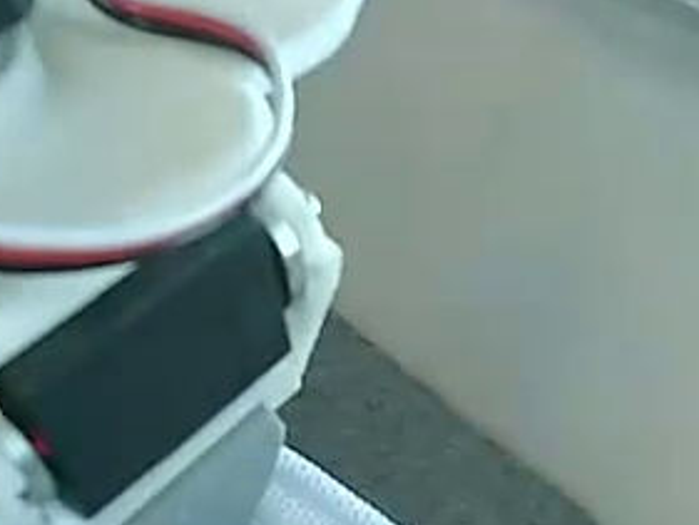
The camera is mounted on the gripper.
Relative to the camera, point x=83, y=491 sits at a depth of 11.9 centimeters.
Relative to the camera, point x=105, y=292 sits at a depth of 11.3 centimeters.
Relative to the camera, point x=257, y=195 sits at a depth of 12.2 centimeters.
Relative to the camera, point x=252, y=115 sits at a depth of 12.5 centimeters.
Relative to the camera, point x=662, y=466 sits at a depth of 50.2 centimeters.
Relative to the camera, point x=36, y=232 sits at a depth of 10.6 centimeters.
